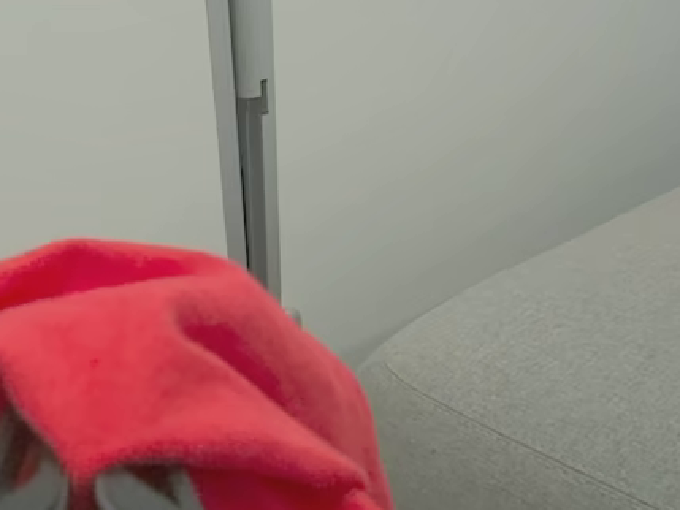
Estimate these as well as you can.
What is the distance between the point at (x=436, y=412) and the point at (x=563, y=102), measured point to point?
Options: 75 cm | 227 cm | 394 cm | 130 cm
Answer: 75 cm
From this vantage point, how far off is the point at (x=580, y=357)?
Options: 119 cm | 61 cm
Answer: 61 cm
Depth estimate for the point at (x=389, y=369), please.
Options: 21 cm | 12 cm | 37 cm | 65 cm
Answer: 65 cm
Work out how far the point at (x=563, y=102) is from the camera's viewpoint.
Options: 57 cm | 124 cm
Answer: 124 cm
